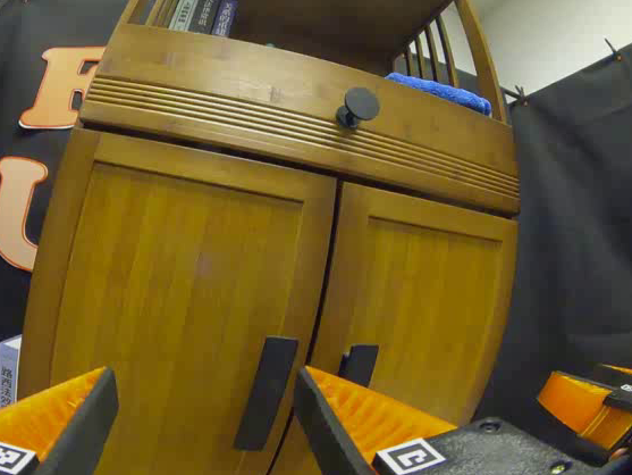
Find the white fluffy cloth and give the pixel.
Can't see any white fluffy cloth
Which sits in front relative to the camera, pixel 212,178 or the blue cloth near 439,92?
pixel 212,178
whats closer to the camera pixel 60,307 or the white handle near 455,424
White handle not found
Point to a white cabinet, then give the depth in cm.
Can't see any white cabinet
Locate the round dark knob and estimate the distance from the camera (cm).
357,106, 35 cm
